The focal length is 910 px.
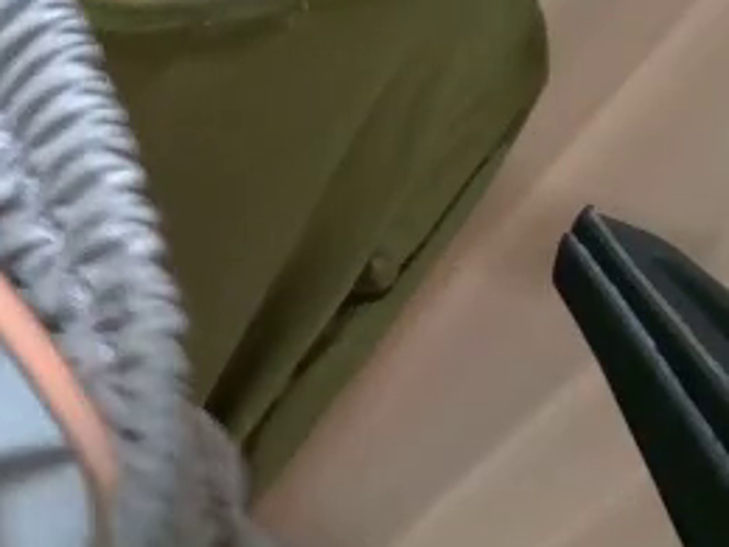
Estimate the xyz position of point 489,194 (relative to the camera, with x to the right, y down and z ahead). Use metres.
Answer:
(0.071, -0.047, 0.576)

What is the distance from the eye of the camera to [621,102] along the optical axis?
20.95 inches

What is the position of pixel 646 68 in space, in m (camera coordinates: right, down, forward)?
(0.143, -0.107, 0.521)

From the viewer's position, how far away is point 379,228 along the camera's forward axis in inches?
23.35

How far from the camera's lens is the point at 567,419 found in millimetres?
643

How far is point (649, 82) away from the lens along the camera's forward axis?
1.719 feet

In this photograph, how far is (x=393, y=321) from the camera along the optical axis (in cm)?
63.7

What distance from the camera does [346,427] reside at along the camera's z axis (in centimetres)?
70.0

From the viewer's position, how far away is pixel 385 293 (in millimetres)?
624

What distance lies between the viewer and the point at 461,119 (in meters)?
0.545

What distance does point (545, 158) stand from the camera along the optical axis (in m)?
0.556
